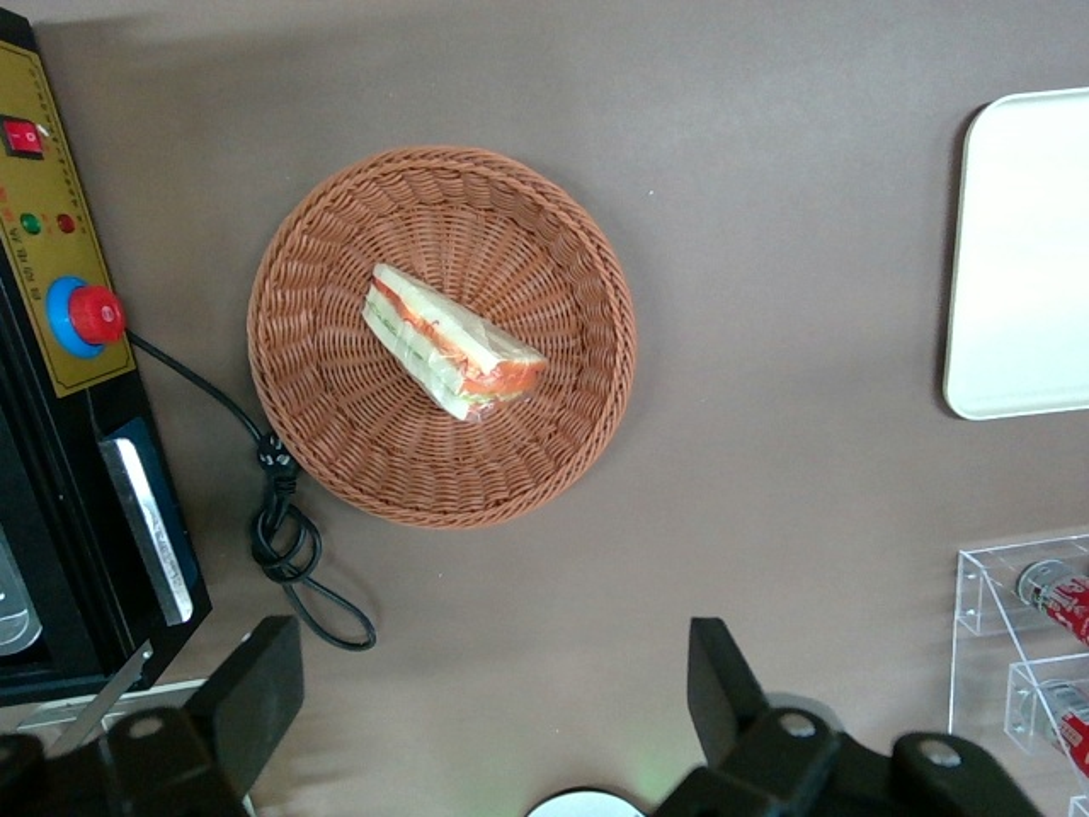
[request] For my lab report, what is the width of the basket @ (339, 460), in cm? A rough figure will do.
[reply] 29 centimetres
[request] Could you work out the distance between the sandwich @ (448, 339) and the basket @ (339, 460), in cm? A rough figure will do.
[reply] 16 centimetres
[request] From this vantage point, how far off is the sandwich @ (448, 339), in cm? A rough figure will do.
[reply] 45 centimetres
